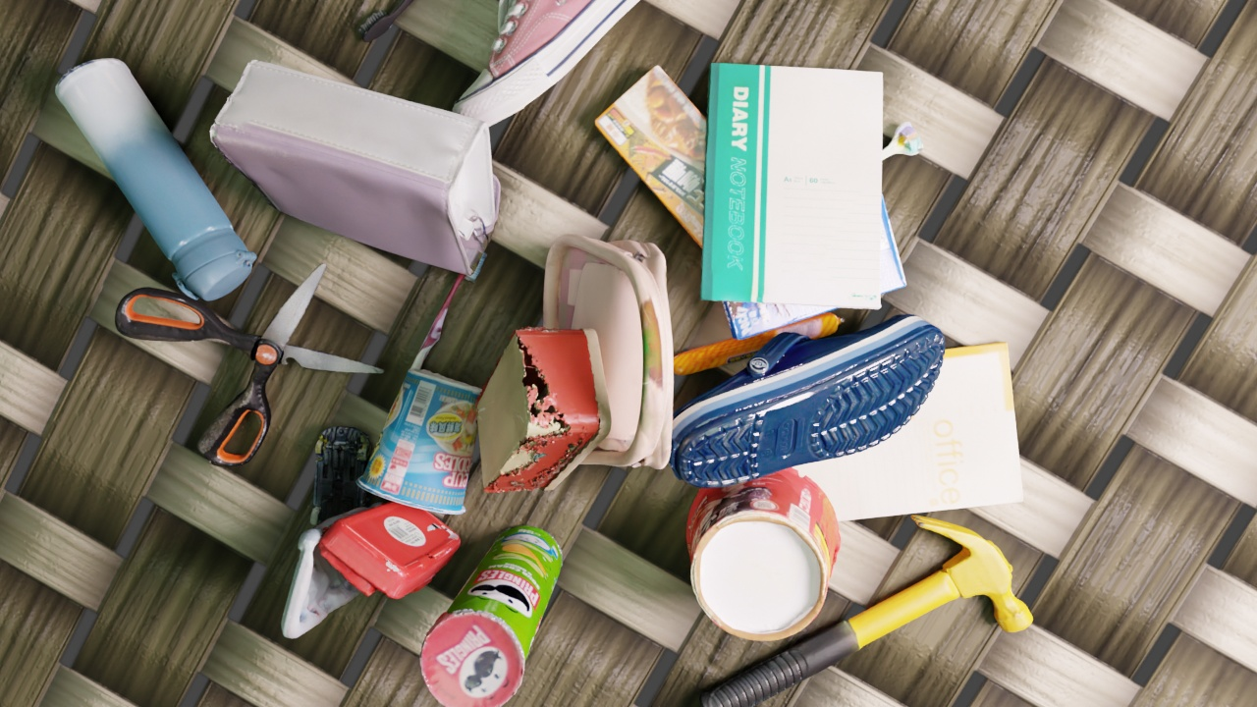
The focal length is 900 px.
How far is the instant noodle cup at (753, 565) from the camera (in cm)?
76.2
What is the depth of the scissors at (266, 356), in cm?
79.6
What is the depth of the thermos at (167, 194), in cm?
79.7
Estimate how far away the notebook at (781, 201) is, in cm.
75.9
